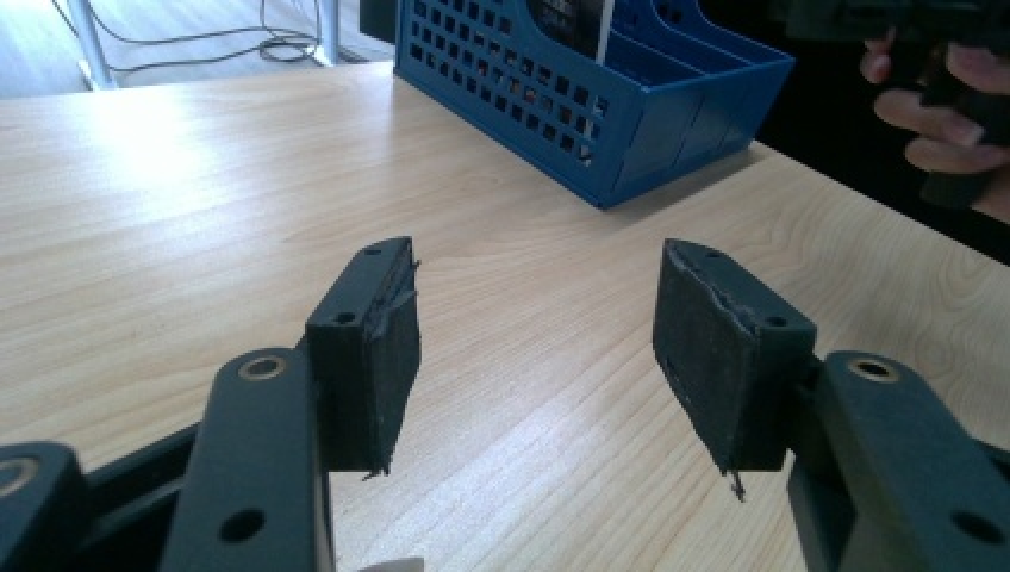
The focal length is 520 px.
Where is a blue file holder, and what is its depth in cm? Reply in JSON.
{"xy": [618, 125], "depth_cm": 33.6}
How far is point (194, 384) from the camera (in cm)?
20.5
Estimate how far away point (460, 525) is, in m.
0.185
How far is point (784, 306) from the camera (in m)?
0.079
